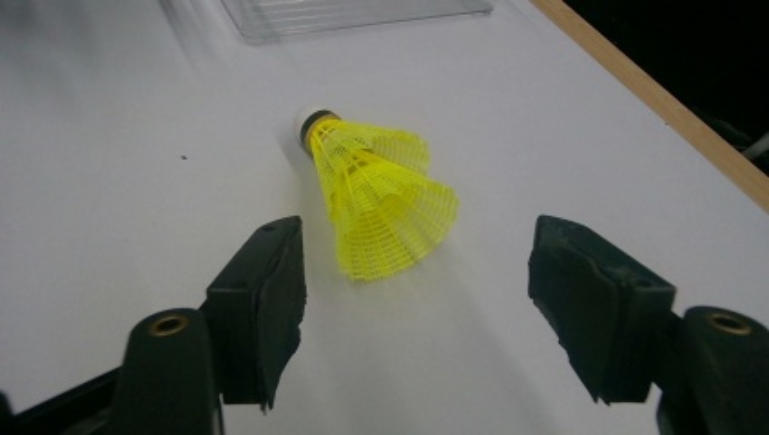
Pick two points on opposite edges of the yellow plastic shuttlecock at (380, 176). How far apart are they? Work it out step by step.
Physical size ≈ 7.9 cm
Endpoints: (364, 123), (408, 265)
Apparent size = √((408 − 364)² + (265 − 123)²) = 149 px
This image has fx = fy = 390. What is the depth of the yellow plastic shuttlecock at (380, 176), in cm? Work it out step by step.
Distance = focal length × physical size ÷ apparent size = 390 × 7.9 ÷ 149 = 20.7 cm
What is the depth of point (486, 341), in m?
0.20
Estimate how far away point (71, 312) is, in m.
0.16
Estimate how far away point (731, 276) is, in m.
0.27
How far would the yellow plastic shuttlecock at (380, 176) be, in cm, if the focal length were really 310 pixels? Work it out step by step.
Distance = focal length × physical size ÷ apparent size = 310 × 7.9 ÷ 149 = 16.4 cm
